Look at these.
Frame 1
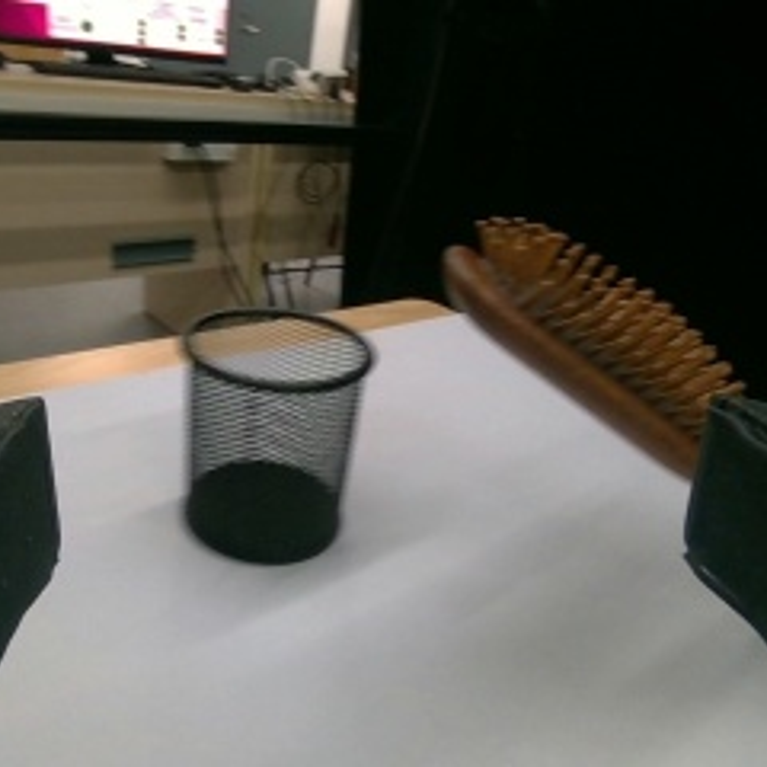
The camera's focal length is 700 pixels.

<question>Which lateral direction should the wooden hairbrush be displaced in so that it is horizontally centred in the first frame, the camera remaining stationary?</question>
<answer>left</answer>
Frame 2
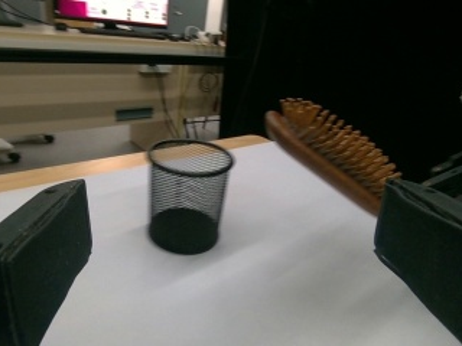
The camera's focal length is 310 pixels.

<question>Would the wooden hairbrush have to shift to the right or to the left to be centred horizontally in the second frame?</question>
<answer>left</answer>
